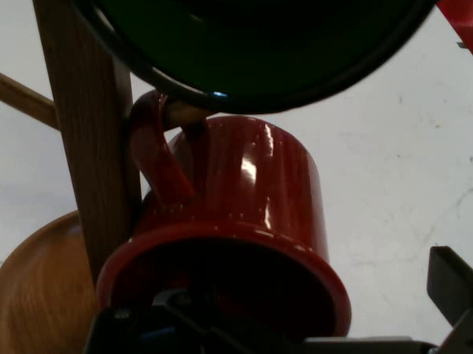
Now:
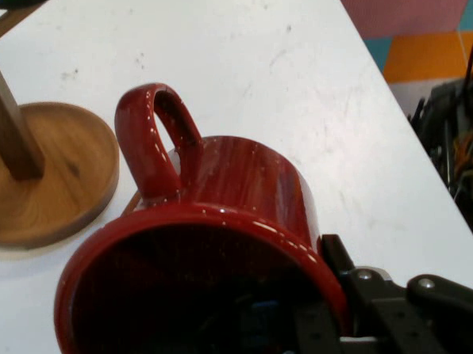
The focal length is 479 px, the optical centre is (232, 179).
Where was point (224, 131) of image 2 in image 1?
[405, 294]
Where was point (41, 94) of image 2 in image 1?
hidden
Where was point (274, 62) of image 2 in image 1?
[460, 203]
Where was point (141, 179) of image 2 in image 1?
moved
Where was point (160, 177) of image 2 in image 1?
moved
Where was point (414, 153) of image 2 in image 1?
out of view
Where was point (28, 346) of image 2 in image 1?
out of view
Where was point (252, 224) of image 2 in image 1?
moved
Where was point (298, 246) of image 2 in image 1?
moved
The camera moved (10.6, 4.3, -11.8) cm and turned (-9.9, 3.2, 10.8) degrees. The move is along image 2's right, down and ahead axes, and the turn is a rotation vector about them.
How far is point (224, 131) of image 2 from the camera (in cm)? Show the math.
In image 1: (405, 294)
Lens distortion: small
With the camera's turn undone = (405, 294) rotated by (9.9, -3.2, -10.8) degrees = (382, 178)
Disparity in x = 382 - 224 = 158 px
Pixels from centre = 382 - 232 = 150 px
Depth = (focal length * move right - pixels from centre * move ahead) / disparity = (479 * 10.6 - 150 * (-11.8)) / 158 = (5077.4 - (-1770)) / 158 = 6847.4 / 158 = 43.3 cm
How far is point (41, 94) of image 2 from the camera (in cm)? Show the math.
In image 1: hidden, so can't triangulate
Depth by eye: about 47.9 cm
